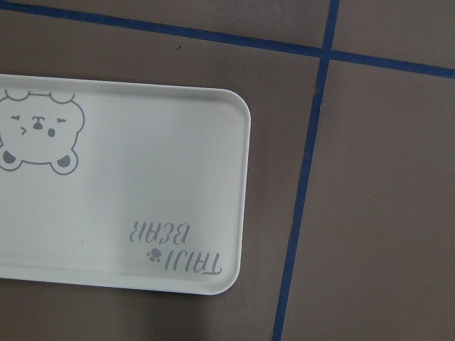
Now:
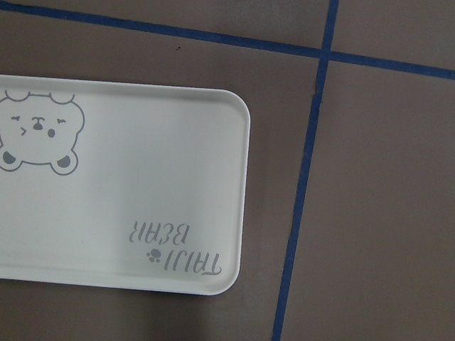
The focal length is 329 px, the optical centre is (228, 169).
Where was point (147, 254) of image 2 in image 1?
[147, 254]
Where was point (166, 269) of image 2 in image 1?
[166, 269]
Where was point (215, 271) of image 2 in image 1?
[216, 270]
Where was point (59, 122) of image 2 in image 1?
[59, 121]
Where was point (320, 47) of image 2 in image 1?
[320, 46]
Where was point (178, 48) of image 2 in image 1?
[179, 47]
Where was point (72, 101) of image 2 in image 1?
[72, 100]
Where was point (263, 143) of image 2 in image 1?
[263, 143]
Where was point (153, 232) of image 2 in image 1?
[154, 232]
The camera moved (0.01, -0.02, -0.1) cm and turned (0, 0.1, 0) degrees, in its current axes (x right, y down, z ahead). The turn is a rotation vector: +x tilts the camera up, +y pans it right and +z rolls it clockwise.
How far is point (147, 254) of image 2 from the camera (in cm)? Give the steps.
Same point in image 1: (147, 254)
Lens distortion: small
Corrected for the turn = (147, 254) rotated by (0, -0.1, 0) degrees = (146, 254)
Disparity in x = 146 - 147 = -1 px, too small to triangulate
Depth by eye ≈ 36.9 cm
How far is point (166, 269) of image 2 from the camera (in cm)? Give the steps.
Same point in image 1: (166, 269)
Lens distortion: small
Corrected for the turn = (166, 269) rotated by (0, -0.1, 0) degrees = (165, 269)
Disparity in x = 165 - 166 = -1 px, too small to triangulate
Depth by eye ≈ 37.0 cm
